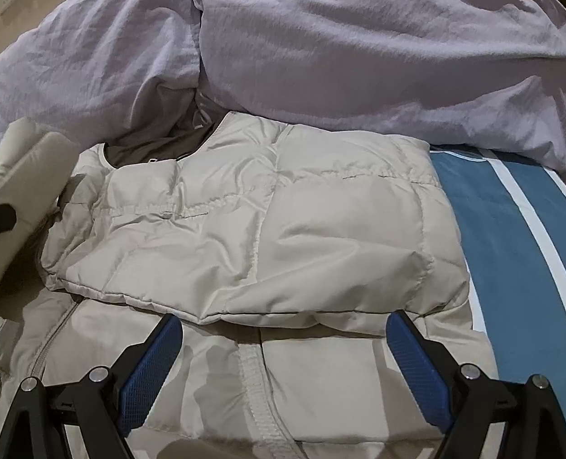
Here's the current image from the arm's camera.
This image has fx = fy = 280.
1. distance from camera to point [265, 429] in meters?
0.093
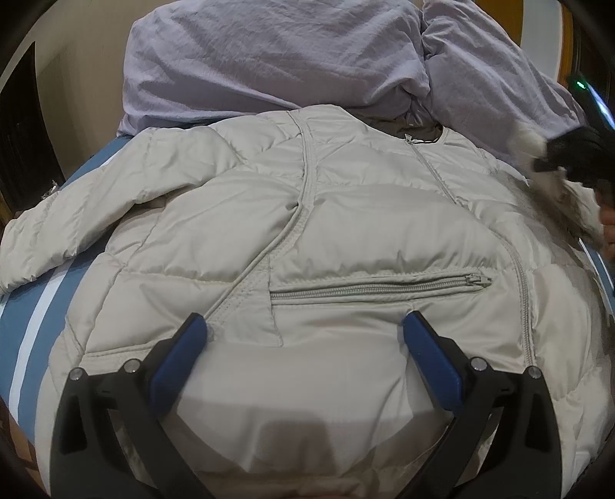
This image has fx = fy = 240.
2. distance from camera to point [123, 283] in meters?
0.104
